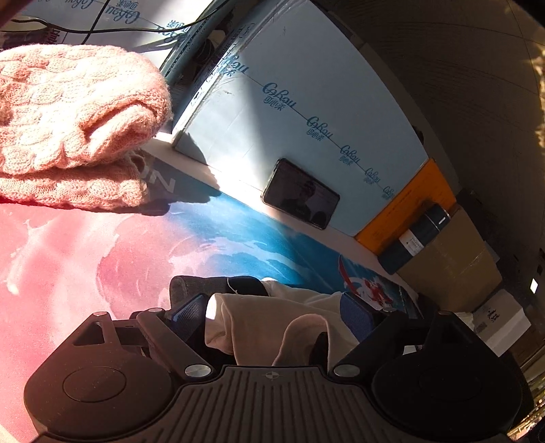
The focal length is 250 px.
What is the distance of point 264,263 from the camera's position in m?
0.263

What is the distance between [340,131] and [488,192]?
557.7cm

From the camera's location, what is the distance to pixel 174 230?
20.5cm

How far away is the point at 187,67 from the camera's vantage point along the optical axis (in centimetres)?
38.4

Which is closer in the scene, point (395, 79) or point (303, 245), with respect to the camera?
point (303, 245)

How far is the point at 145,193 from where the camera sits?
0.578ft

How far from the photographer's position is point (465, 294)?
0.680 metres

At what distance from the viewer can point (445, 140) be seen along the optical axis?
4012 mm

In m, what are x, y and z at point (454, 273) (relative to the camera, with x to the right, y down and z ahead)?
(0.575, 0.121, 0.650)

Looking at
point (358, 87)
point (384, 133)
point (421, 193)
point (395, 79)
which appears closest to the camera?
point (358, 87)

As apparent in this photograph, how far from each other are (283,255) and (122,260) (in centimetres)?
19.3

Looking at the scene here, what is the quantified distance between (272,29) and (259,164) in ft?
0.663

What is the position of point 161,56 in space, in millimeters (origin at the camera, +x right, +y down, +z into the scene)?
(-138, -219, 233)

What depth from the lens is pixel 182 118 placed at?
31.0 cm

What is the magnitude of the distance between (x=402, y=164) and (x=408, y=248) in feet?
0.720

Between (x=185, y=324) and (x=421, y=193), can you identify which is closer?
(x=185, y=324)

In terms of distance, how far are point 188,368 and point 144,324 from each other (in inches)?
1.27

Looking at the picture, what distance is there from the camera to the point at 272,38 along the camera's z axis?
0.806 ft

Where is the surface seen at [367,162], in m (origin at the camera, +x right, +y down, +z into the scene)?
(0.177, -0.136, 0.442)

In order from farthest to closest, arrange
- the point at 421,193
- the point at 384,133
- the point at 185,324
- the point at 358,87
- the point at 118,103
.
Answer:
the point at 421,193 → the point at 384,133 → the point at 358,87 → the point at 118,103 → the point at 185,324

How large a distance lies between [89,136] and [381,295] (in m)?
0.482

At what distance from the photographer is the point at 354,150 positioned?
0.412m

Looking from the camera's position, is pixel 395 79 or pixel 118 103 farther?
pixel 395 79
